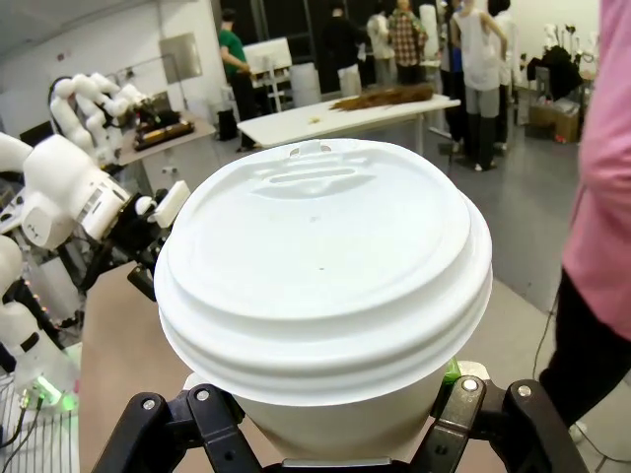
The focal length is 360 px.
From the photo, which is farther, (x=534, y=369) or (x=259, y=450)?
(x=534, y=369)

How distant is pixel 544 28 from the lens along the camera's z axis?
11.567ft

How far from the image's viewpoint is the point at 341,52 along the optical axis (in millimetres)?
4026

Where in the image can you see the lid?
(321, 257)

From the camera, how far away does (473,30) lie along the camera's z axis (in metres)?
2.283

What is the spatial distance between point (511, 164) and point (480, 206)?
38.74 inches

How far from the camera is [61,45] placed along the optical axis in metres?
4.173

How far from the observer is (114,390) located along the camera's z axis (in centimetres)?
53.8

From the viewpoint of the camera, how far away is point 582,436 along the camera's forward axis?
962 mm

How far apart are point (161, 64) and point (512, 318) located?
240.07 inches

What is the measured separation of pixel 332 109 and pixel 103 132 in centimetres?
186.7

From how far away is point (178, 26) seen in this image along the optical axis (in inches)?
195.96

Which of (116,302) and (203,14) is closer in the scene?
(116,302)

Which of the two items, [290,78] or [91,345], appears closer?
[91,345]

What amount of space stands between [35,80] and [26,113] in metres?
0.584

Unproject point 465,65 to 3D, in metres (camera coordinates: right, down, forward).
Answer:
(1.249, -1.490, 2.554)

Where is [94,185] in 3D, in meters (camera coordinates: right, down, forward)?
(-0.317, -0.084, 0.442)

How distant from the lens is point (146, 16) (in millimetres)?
4649
